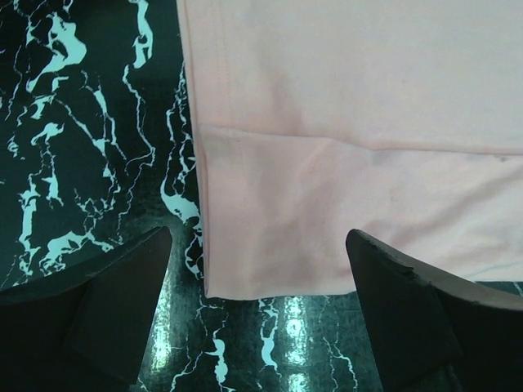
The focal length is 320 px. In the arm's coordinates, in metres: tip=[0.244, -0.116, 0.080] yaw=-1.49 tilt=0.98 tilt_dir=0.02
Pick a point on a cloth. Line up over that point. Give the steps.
Cloth: at (368, 116)
Where the gripper would land: (249, 237)
Offset right in the image ~ 0.085 m
Offset up in the image ~ 0.089 m
Image right, in the arm's axes = (cos(yaw), sin(yaw)) = (cos(-1.49), sin(-1.49)) = (0.081, -0.997)
Image up, in the arm's axes = (-sin(yaw), cos(yaw)) = (0.997, 0.081)
Move = offset right * image right + offset up * image up = 0.085 * (0.081, -0.997) + 0.089 * (0.997, 0.081) = (0.096, -0.078) m
New position = tip + move = (0.244, -0.116) + (0.096, -0.078) = (0.340, -0.194) m
Length of the move = sqrt(0.096**2 + (-0.078)**2) = 0.124 m
Already lined up (within 0.02 m)? 0.124 >= 0.02, so no
